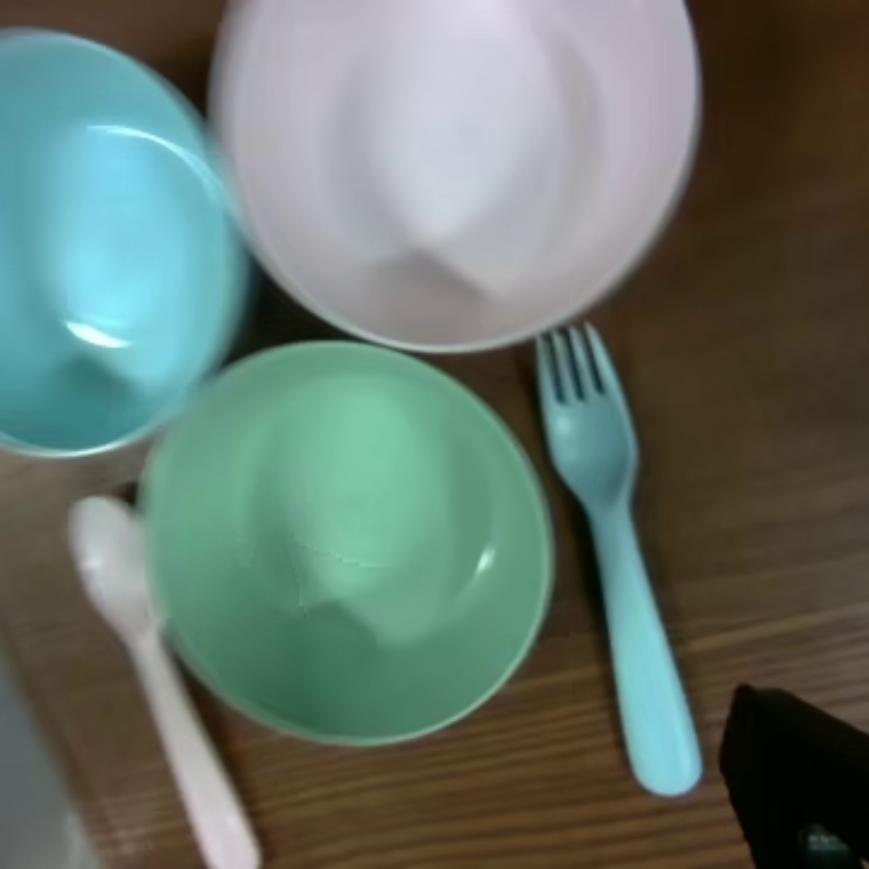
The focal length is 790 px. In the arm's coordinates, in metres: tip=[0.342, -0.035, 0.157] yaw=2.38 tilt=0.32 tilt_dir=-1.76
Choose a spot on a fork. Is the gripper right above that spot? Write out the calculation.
Fork: at (595, 447)
Going straight down, the gripper lands at: (461, 456)
Offset right in the image ≈ 0.042 m
Offset up in the image ≈ 0.005 m
Image right, in the arm's axes = (cos(yaw), sin(yaw)) = (cos(2.38), sin(2.38)) = (-0.724, 0.690)
Image up, in the arm's axes = (-sin(yaw), cos(yaw)) = (-0.690, -0.724)
Move = offset right × image right + offset up × image up = 0.042 × (-0.724, 0.690) + 0.005 × (-0.690, -0.724) = (-0.034, 0.025) m
New position = tip + move = (0.342, -0.035) + (-0.034, 0.025) = (0.308, -0.010) m
Length of the move = √((-0.034)² + 0.025²) = 0.042 m
Lined up (within 0.02 m)? 0.042 ≥ 0.02, so no
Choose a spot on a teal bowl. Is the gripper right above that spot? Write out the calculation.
Teal bowl: at (51, 257)
Going straight down, the gripper lands at: (461, 456)
Offset right in the image ≈ -0.146 m
Offset up in the image ≈ 0.065 m
Image right, in the arm's axes = (cos(yaw), sin(yaw)) = (cos(2.38), sin(2.38)) = (-0.724, 0.690)
Image up, in the arm's axes = (-sin(yaw), cos(yaw)) = (-0.690, -0.724)
Move = offset right × image right + offset up × image up = -0.146 × (-0.724, 0.690) + 0.065 × (-0.690, -0.724) = (0.061, -0.148) m
New position = tip + move = (0.342, -0.035) + (0.061, -0.148) = (0.403, -0.183) m
Length of the move = √(0.061² + (-0.148)²) = 0.160 m
Lined up (within 0.02 m)? 0.160 ≥ 0.02, so no
